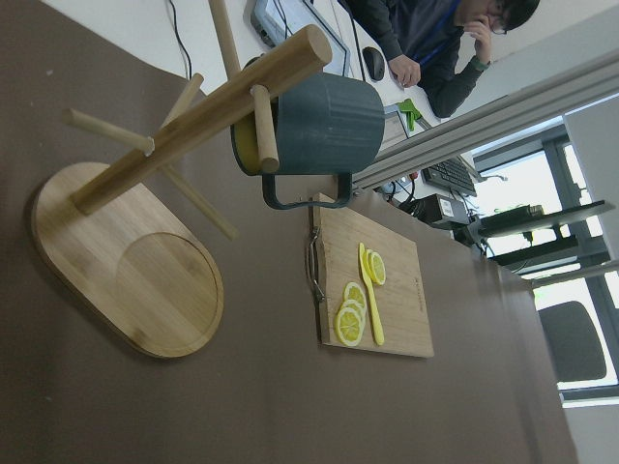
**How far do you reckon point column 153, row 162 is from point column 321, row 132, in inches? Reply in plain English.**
It's about 5.2 in.

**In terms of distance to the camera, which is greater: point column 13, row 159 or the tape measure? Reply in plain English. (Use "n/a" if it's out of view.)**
n/a

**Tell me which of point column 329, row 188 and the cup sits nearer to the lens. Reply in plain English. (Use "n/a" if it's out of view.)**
The nearer one is the cup.

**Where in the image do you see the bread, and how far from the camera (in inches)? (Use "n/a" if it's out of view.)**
n/a

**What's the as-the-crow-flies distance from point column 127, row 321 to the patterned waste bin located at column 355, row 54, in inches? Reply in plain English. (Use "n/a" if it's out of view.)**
n/a

